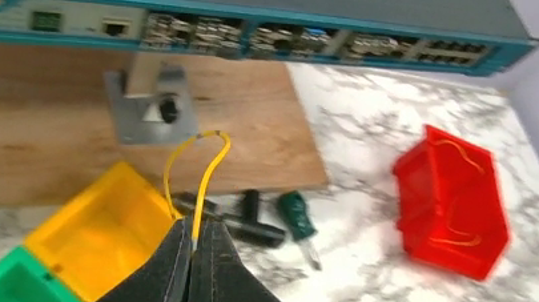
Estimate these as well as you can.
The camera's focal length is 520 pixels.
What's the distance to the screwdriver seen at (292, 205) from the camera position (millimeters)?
600 millimeters
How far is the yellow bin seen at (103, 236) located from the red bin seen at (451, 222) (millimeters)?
494 millimeters
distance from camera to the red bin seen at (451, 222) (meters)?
0.735 meters
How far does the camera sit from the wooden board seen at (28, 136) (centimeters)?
52.3 centimeters
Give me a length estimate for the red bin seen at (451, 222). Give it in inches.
7.3 inches
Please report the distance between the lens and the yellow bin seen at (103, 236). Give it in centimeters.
51.4 centimeters
